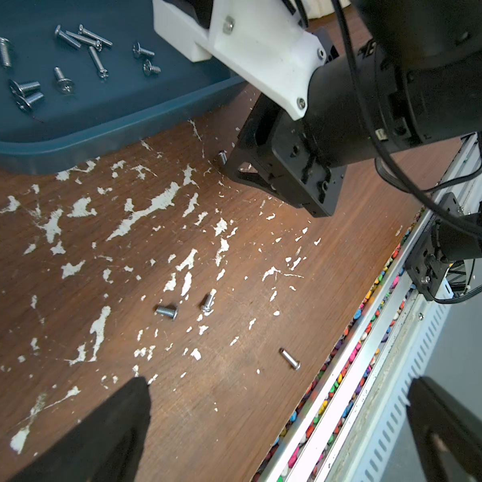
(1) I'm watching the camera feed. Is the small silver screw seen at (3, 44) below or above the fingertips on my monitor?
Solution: In the camera image, the small silver screw seen at (3, 44) is above the fingertips.
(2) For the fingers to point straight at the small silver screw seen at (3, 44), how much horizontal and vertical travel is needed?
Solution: 18.2 centimetres to the left and 11.5 centimetres up, then it's aligned.
